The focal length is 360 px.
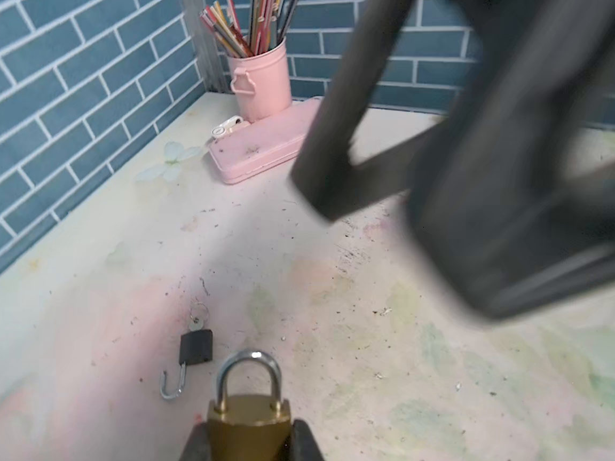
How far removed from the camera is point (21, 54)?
433 mm

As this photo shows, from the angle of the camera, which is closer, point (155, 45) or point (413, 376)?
point (413, 376)

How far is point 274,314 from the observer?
1.201 feet

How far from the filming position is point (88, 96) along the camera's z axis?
20.87 inches

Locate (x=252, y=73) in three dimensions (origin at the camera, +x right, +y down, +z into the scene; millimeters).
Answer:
(-86, -216, 526)

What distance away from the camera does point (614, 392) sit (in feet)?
0.991

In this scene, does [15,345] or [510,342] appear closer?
[510,342]

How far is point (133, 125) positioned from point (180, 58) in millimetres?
165

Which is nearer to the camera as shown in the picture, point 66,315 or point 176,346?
point 176,346

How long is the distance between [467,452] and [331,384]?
10.4 centimetres

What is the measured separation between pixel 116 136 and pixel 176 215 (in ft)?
0.782

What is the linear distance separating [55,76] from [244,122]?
29.0 centimetres

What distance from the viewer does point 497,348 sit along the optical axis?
329 mm

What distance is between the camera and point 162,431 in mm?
298

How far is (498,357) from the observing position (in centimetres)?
32.3

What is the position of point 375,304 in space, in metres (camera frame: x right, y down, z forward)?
(0.061, 0.068, 0.364)

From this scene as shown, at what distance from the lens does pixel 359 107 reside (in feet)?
0.281
